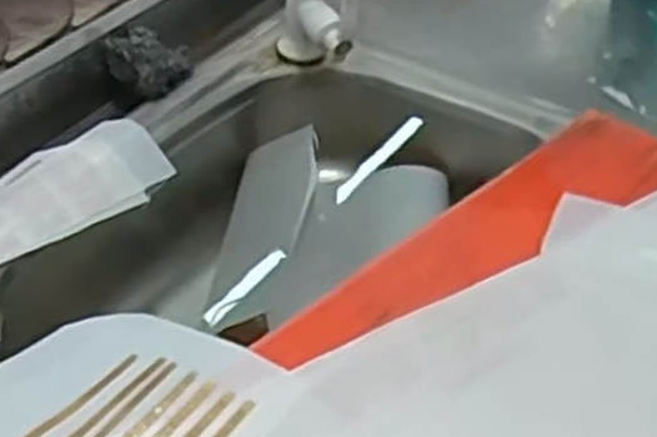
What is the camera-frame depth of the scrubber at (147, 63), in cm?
77.7
